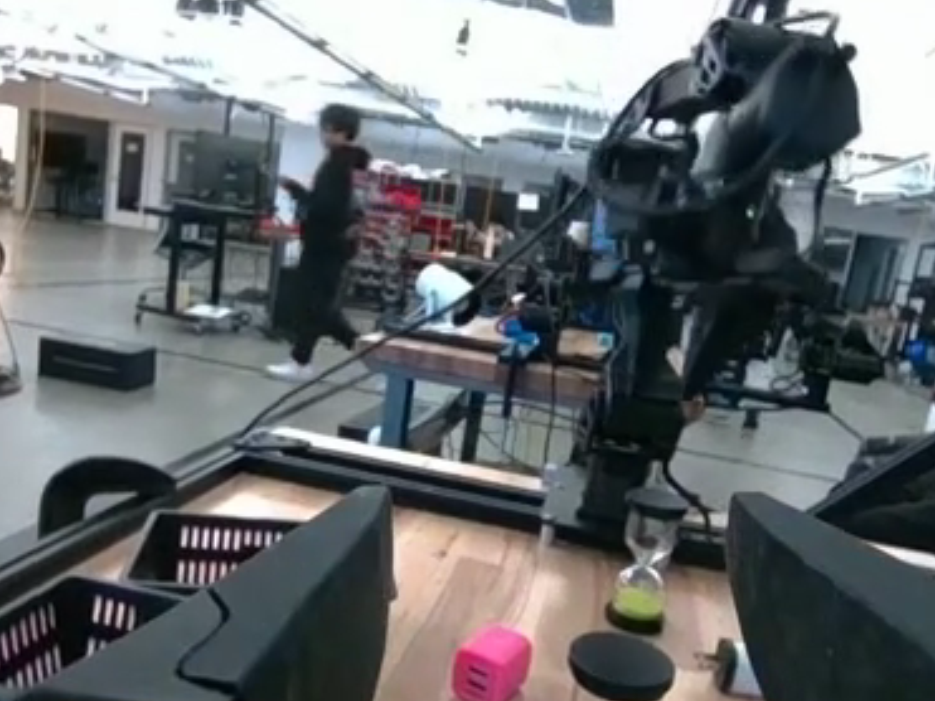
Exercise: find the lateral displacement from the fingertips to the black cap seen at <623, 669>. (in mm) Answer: Right by 46 mm.
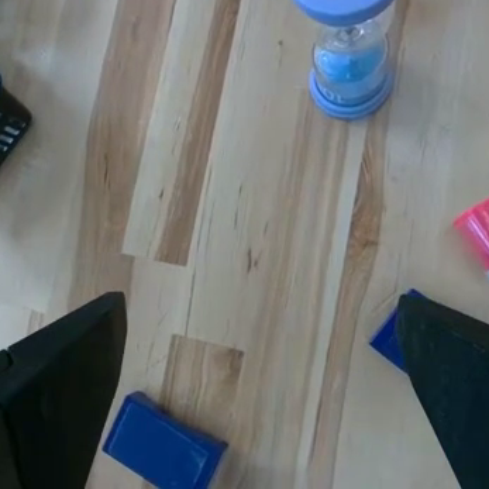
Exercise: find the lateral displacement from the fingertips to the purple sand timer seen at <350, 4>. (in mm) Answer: Right by 37 mm.
